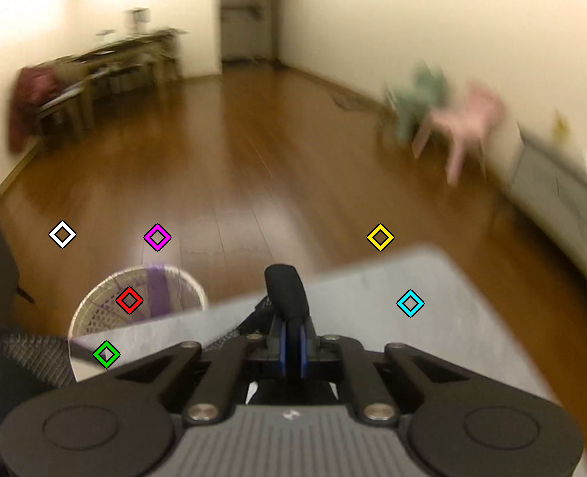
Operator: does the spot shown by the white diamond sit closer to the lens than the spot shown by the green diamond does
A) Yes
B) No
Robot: B) No
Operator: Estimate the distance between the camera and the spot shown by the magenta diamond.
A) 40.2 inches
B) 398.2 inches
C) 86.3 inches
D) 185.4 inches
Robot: A) 40.2 inches
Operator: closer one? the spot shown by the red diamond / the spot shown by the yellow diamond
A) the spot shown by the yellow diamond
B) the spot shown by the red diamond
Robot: B) the spot shown by the red diamond
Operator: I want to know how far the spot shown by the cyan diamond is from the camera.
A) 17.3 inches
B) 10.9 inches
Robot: B) 10.9 inches
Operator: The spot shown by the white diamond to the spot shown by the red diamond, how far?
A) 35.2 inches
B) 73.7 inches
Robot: A) 35.2 inches
